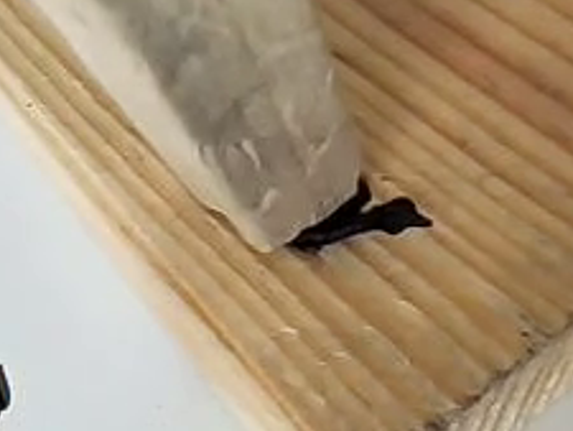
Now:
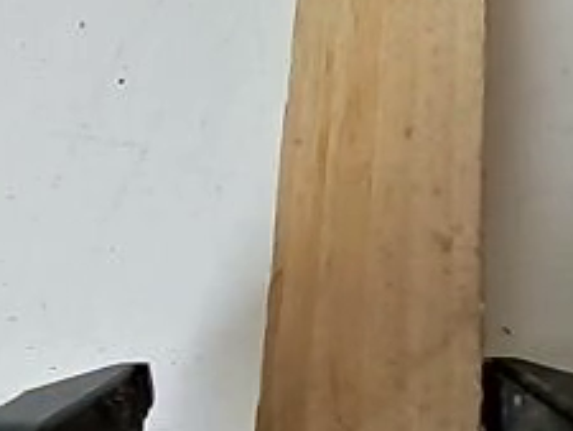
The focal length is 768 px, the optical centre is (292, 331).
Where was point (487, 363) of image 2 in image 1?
on the gripper
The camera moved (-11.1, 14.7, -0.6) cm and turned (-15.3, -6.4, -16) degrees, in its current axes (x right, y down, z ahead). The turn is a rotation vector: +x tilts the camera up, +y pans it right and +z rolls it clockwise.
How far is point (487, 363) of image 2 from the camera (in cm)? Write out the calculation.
Match in image 1: it moves with the camera, so can't triangulate
Depth by eye ≈ 9.7 cm
